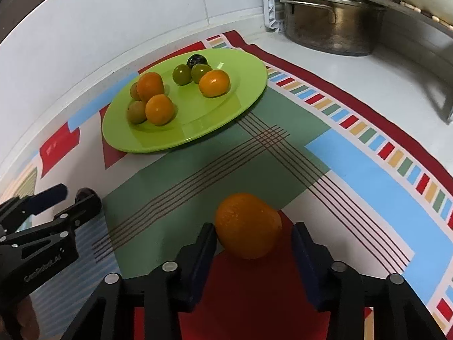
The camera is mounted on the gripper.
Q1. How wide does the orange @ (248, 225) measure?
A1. 1.6 inches

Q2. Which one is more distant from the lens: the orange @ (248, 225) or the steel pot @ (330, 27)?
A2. the steel pot

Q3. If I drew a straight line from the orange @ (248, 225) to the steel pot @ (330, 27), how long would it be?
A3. 12.9 inches

